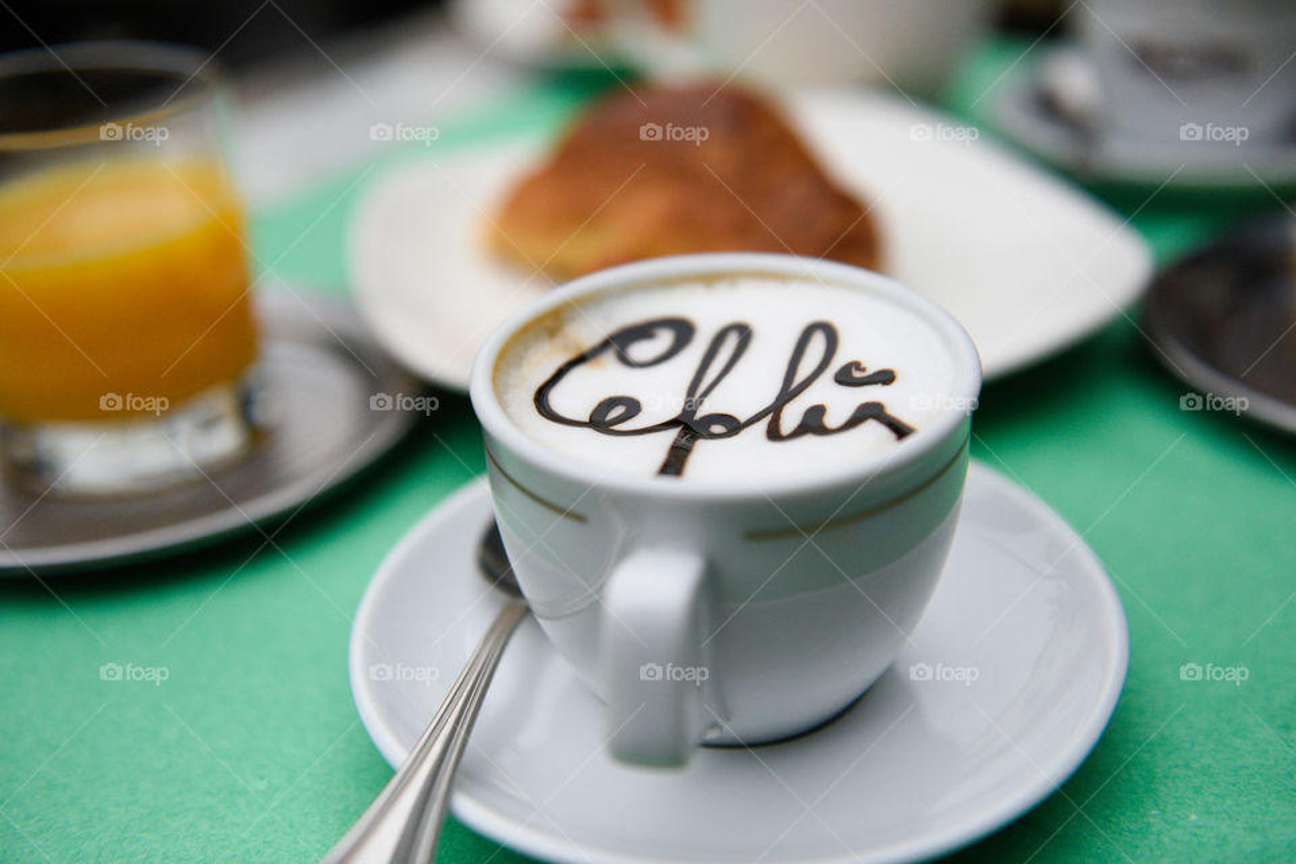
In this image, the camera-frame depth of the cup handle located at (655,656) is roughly 27.4cm.
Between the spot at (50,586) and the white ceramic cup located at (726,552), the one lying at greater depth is the spot at (50,586).
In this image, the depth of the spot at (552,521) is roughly 30.0cm.
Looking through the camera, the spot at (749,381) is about 32.6cm away.
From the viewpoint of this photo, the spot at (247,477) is 42.0cm away.
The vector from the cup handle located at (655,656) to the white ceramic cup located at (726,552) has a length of 2.4cm.
